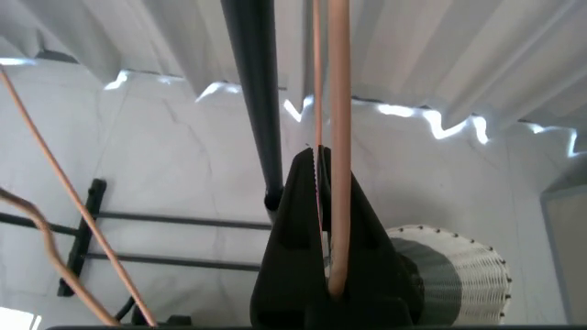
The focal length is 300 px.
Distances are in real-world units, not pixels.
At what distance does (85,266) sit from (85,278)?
0.040 m

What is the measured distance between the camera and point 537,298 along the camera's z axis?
100.7 cm

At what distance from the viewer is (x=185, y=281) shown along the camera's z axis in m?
1.006

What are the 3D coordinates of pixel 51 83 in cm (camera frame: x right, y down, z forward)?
(-102.5, -35.1, 125.0)

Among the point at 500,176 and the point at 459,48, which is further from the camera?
the point at 500,176

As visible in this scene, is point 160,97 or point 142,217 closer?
point 142,217

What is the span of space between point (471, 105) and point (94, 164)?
4.695ft

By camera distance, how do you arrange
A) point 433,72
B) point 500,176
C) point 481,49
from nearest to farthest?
1. point 481,49
2. point 433,72
3. point 500,176

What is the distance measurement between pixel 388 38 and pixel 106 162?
43.51 inches

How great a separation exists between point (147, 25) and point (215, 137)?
0.455m

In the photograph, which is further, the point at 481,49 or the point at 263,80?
the point at 481,49

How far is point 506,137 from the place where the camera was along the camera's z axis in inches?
47.54

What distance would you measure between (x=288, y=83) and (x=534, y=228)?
3.542ft

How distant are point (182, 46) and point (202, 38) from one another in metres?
0.075

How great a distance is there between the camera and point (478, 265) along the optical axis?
2.218 feet

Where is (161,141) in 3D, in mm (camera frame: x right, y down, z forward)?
(-516, -96, 1176)

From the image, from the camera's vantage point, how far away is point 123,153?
3.794 feet

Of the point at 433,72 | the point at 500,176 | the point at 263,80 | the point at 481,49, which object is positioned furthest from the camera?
the point at 500,176

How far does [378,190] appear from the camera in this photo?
3.696ft

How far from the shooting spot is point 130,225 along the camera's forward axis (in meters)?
1.064

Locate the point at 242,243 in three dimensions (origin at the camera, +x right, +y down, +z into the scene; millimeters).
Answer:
(-174, 275, 1051)

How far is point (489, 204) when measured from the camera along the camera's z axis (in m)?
1.117

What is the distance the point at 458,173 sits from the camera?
1.154m
